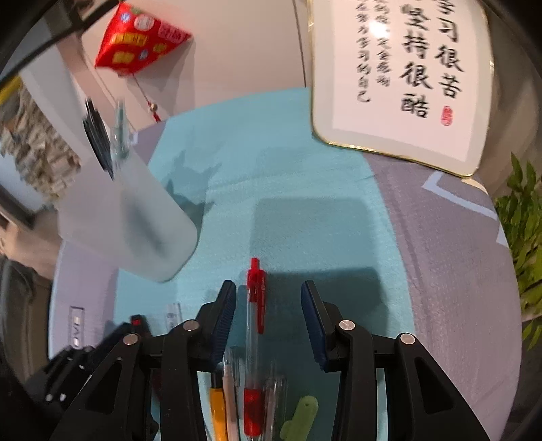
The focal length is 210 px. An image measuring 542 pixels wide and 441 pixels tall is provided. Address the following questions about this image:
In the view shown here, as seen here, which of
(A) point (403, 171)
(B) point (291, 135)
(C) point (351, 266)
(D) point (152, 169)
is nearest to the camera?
(C) point (351, 266)

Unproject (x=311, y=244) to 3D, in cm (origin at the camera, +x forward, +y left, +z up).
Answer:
(15.0, -3.0, -0.9)

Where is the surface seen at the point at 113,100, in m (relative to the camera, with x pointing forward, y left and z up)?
(0.385, 0.451, 0.379)

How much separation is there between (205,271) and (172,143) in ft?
0.64

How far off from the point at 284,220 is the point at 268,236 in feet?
0.06

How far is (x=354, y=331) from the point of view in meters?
0.07

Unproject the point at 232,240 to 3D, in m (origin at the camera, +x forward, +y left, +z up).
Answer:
(0.163, 0.029, -0.007)

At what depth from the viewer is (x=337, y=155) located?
0.18 metres

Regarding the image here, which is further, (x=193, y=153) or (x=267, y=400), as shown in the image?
(x=193, y=153)

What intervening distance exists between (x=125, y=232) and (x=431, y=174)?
25.6 centimetres

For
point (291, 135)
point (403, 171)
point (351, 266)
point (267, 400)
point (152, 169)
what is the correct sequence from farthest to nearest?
point (152, 169) → point (291, 135) → point (403, 171) → point (351, 266) → point (267, 400)

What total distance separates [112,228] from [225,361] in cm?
11.0

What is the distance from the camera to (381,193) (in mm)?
157

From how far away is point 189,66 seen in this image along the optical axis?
35.4cm

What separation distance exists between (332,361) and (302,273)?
0.08 m

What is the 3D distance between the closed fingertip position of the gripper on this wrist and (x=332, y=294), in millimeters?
42

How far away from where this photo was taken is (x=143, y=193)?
0.10 metres

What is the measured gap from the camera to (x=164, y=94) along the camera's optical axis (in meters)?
0.41

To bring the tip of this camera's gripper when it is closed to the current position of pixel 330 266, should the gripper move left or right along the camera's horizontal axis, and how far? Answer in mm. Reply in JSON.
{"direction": "right", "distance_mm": 41}

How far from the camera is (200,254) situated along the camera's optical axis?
0.16m

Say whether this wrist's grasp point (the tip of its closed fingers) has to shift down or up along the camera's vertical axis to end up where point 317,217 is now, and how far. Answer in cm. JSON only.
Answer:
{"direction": "up", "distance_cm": 4.7}

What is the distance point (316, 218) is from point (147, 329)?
0.17 metres

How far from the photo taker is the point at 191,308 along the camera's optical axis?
0.468ft

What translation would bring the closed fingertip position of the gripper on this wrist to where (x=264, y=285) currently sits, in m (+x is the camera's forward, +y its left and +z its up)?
(0.010, 0.004, 0.000)

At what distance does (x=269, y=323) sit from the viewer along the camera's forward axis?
13.0 centimetres

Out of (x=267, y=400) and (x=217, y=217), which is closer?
(x=267, y=400)

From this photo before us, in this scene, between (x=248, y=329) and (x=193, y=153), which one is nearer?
(x=248, y=329)
